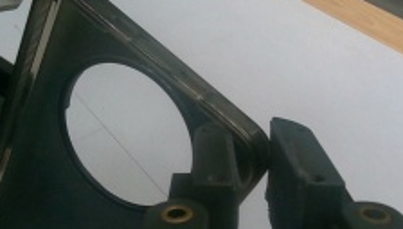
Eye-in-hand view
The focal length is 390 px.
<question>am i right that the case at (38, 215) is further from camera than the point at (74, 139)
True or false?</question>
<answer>False.</answer>
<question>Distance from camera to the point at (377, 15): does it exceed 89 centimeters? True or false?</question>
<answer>False.</answer>
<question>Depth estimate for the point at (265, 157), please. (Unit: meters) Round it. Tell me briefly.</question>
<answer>The z-distance from the camera to the point at (265, 157) is 0.11 meters.</answer>
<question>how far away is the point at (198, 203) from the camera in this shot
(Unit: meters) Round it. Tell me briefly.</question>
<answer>The depth of the point at (198, 203) is 0.08 meters.</answer>
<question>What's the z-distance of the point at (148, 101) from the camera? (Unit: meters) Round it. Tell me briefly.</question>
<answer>The estimated depth of the point at (148, 101) from the camera is 0.37 meters.</answer>
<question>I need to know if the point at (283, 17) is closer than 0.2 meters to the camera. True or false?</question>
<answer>False.</answer>
